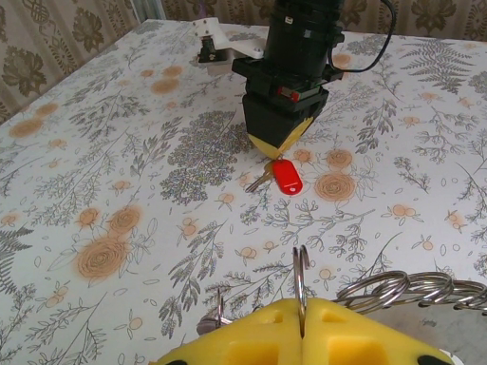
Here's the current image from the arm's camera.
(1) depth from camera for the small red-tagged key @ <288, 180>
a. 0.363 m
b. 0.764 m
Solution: a
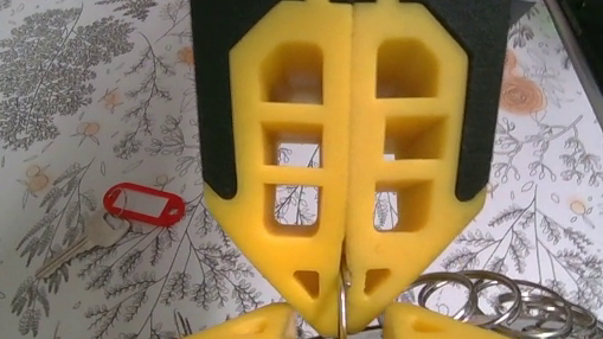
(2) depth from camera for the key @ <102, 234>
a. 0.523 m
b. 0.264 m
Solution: b
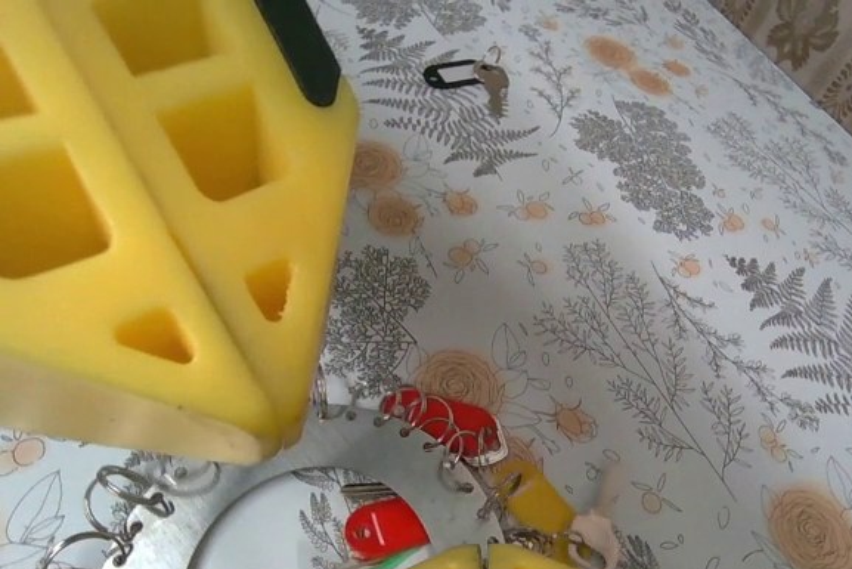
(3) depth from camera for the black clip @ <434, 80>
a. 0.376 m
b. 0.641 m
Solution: a
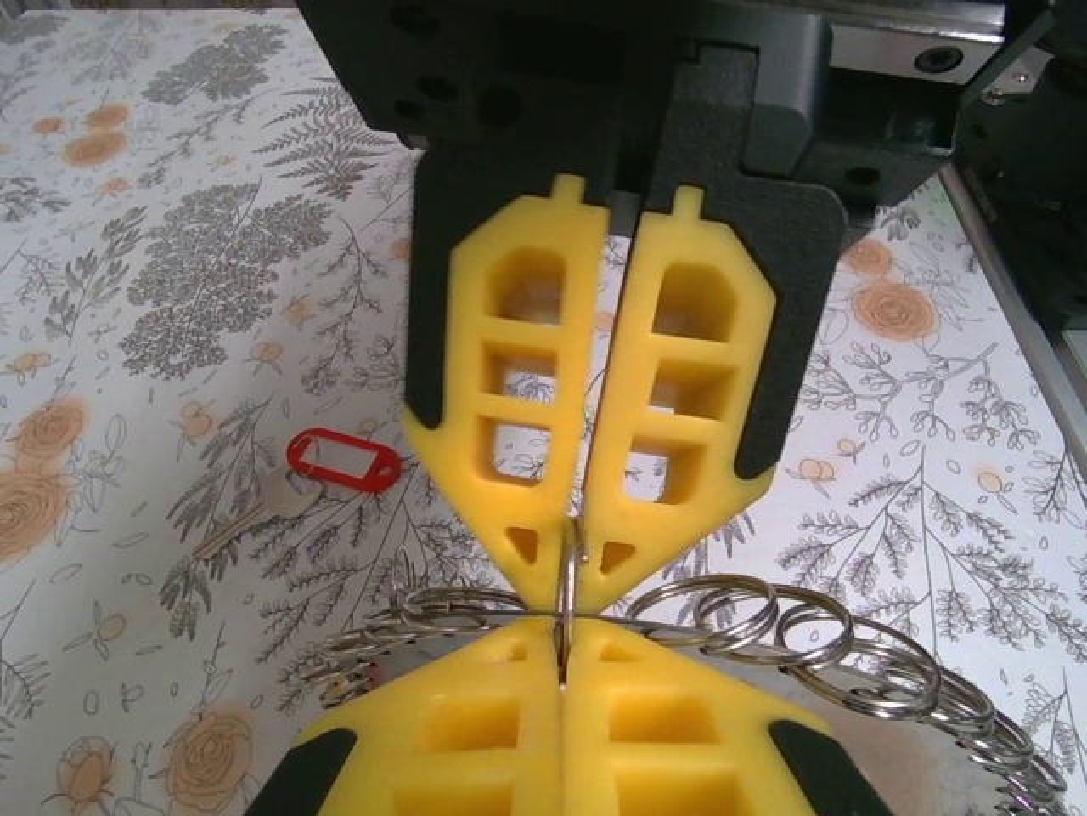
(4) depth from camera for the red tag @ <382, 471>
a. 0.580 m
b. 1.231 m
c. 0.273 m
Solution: c
